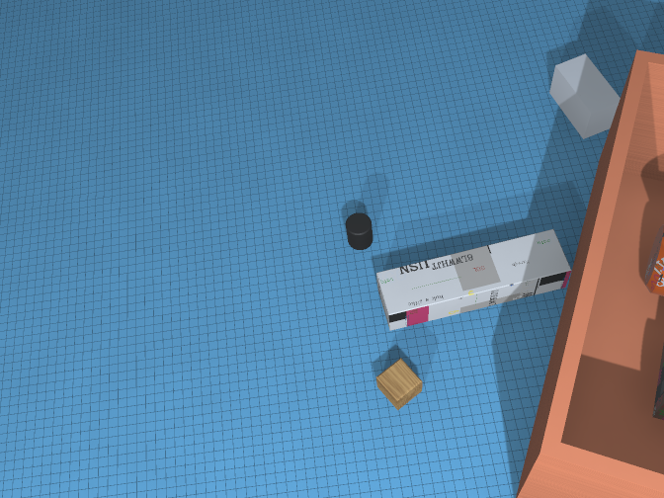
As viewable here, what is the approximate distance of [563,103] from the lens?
2.962 ft

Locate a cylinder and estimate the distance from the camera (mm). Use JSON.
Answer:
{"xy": [359, 231], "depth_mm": 822}

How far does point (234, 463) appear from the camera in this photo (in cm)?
75.3

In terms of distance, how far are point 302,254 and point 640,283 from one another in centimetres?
33.8

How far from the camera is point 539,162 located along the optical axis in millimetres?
882

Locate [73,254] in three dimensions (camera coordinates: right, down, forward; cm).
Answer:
(-28.7, 0.6, 88.1)

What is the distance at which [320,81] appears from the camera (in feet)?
3.17

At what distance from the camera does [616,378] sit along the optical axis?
2.484 feet

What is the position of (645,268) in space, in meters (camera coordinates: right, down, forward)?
(0.309, 0.019, 0.808)

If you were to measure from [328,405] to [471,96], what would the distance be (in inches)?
15.74

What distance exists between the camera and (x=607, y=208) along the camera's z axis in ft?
2.15

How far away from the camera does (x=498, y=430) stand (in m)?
0.75

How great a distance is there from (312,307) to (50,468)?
0.30m

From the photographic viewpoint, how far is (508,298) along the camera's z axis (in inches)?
31.52

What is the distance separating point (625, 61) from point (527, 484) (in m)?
0.53

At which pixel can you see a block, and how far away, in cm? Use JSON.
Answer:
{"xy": [584, 96], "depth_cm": 86.3}
